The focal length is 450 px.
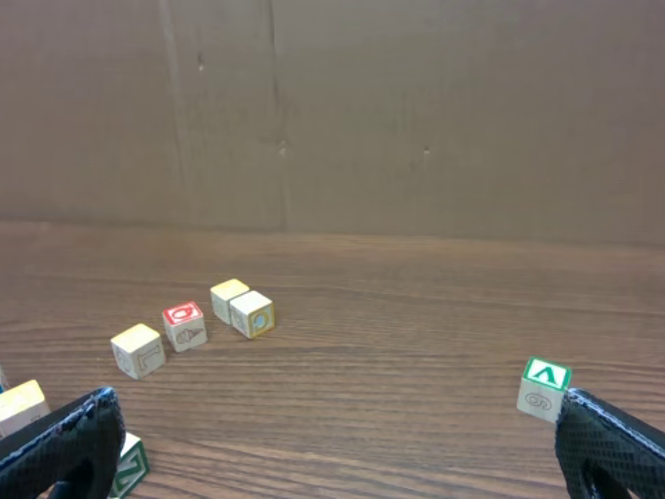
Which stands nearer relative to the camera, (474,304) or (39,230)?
(474,304)

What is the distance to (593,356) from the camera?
1.273ft

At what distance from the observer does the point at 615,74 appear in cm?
50.5

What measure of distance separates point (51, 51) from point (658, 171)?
803 mm

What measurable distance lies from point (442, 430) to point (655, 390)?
18.0cm

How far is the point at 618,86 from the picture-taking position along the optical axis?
1.674ft

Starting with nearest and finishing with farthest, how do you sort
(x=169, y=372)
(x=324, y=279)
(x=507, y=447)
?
(x=507, y=447), (x=169, y=372), (x=324, y=279)

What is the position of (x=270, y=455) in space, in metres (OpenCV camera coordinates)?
(-0.042, 0.141, 0.309)

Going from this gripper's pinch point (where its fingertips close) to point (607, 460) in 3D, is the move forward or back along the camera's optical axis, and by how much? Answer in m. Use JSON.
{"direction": "back", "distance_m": 0.018}

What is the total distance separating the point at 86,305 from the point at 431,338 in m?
0.367

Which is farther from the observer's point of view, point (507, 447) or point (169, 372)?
point (169, 372)

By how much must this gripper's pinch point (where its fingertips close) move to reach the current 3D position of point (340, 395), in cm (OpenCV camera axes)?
(0.5, 8.1, 26.2)

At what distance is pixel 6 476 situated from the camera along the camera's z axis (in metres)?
0.064

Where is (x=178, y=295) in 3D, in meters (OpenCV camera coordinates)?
(-0.171, 0.052, 0.501)

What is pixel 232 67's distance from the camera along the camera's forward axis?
22.68 inches

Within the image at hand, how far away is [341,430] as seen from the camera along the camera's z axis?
0.326m

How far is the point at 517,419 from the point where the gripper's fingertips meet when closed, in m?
0.285

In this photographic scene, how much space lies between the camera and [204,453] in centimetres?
31.0

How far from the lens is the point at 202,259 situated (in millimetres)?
582

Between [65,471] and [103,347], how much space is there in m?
0.388

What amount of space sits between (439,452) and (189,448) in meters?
0.174

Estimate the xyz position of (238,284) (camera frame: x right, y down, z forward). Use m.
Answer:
(-0.094, 0.036, 0.455)

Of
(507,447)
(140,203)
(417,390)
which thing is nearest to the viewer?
(507,447)

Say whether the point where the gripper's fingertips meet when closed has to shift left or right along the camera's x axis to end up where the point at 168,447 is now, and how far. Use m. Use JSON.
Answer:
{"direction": "left", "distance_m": 0.117}

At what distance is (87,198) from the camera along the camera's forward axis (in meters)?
0.696

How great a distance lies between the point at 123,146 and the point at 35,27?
0.609ft

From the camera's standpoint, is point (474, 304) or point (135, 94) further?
point (135, 94)
